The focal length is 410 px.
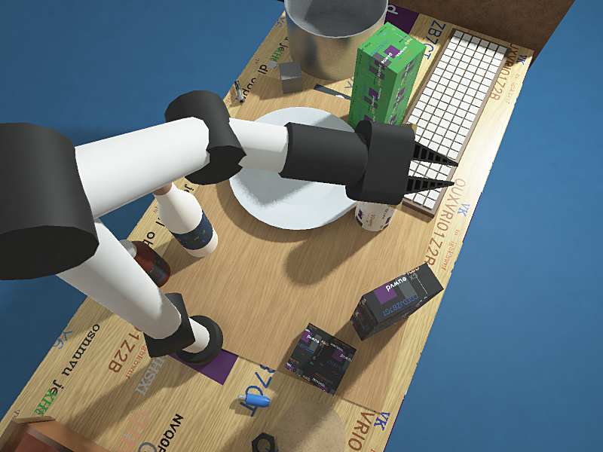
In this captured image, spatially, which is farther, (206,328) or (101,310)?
(101,310)

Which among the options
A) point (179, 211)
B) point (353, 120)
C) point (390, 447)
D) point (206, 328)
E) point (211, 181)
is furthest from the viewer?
point (390, 447)

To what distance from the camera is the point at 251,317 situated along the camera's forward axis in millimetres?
685

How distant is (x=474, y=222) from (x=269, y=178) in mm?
1013

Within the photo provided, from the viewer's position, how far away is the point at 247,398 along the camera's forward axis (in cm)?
62.5

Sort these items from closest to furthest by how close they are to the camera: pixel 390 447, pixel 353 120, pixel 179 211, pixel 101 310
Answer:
pixel 179 211 → pixel 101 310 → pixel 353 120 → pixel 390 447

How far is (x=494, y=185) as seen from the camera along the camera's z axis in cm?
156.7

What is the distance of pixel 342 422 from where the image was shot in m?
0.622

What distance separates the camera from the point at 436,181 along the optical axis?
428 millimetres

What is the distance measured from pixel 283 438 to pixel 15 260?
0.523m

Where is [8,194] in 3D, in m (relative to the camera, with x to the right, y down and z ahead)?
(-0.132, -0.014, 0.186)

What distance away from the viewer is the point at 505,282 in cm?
142.7

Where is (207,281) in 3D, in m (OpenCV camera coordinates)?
(-0.161, 0.095, 0.710)

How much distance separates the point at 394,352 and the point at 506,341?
34.91 inches

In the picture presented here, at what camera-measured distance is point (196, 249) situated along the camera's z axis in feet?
2.260

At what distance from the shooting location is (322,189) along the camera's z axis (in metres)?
0.766

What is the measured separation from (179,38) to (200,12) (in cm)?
18.0

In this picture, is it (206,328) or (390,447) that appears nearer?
(206,328)

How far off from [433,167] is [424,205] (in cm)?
8.0

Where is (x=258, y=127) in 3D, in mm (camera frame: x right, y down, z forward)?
(-38, -86, 362)

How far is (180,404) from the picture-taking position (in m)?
0.640

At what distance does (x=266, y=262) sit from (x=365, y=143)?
0.383 meters

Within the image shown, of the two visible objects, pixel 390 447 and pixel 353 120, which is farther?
pixel 390 447
